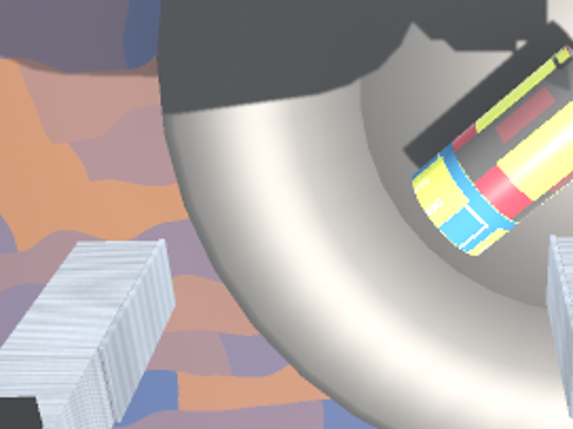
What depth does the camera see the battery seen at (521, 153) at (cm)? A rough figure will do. Approximately 20 centimeters.
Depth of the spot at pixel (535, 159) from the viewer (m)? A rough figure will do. 0.20 meters, roughly.
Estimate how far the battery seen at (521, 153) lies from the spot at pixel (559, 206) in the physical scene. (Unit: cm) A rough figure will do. About 4 centimeters, straight-line.
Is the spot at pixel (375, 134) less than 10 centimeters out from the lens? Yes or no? no
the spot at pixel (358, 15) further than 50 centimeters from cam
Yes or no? no
